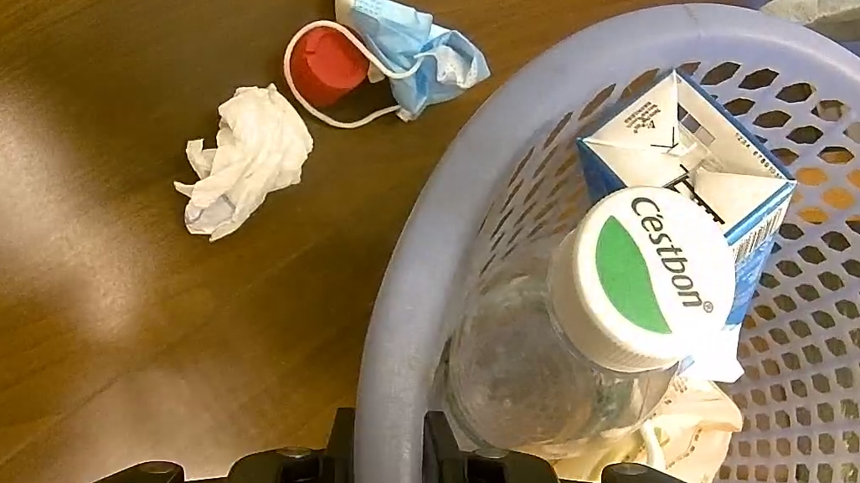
**If the tissue is going to bump into the green-and-white cap at (643, 276) by moving sideways, it has to move which way in the picture, left or right?
a) right
b) left**
a

**Suppose the image is rotated so its right edge becomes the top edge. Would the tissue be above or below the blue face mask?
a) above
b) below**
b

**Does nudging the red cap at (327, 65) toward the left edge of the picture mean closing in on the green-and-white cap at (643, 276) sideways?
a) yes
b) no**
b

**Were both items moved onto the same ray from the camera without changing their distances, which would be the occluder, the green-and-white cap at (643, 276) or the tissue?
a) the tissue
b) the green-and-white cap**
b

**If the gripper traveled in a straight line from the camera to each object, which trip would be shorter, the tissue or the green-and-white cap at (643, 276)?
a) the green-and-white cap
b) the tissue**
a

